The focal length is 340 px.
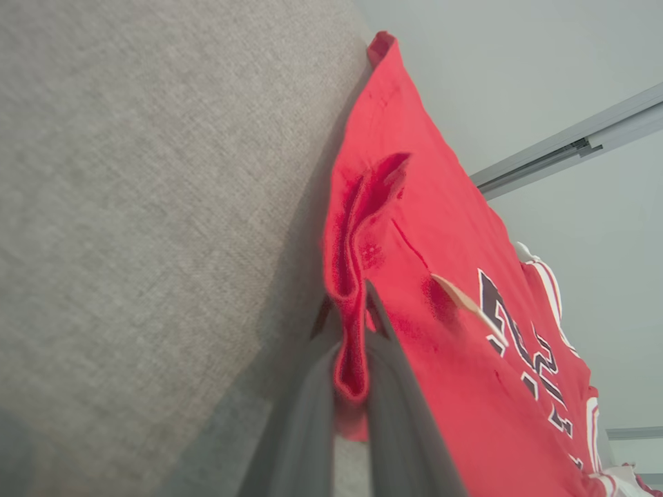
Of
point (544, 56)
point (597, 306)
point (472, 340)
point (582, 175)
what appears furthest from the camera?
point (597, 306)

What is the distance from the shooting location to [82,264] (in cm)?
7.2

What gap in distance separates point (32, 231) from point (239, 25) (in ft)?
0.35

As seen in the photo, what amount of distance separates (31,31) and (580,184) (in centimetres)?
73.4

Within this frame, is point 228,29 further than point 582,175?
No

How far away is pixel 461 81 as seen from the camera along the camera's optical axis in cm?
54.2

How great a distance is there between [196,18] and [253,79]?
2.5 centimetres

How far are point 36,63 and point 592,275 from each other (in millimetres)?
893

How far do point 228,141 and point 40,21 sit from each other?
50 millimetres

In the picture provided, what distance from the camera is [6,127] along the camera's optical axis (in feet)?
0.23

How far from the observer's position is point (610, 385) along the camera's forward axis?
2.899 ft

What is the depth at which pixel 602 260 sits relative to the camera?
664mm

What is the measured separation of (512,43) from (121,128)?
1.929 feet

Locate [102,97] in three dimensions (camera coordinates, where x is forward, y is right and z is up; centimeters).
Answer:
(8.5, -5.5, 3.7)

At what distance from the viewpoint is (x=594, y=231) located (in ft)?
2.07

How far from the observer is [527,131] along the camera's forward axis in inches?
22.07

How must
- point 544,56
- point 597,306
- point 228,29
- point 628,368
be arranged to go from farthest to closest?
point 628,368, point 597,306, point 544,56, point 228,29

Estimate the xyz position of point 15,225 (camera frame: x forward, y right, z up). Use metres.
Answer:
(0.066, -0.060, 0.004)

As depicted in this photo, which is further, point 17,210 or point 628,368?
point 628,368

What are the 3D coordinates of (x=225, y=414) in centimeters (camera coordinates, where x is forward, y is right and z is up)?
(8.2, -2.6, -4.0)

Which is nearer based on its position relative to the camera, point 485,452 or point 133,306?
point 133,306

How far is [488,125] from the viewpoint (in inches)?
22.48

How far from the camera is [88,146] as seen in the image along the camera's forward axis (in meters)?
0.08
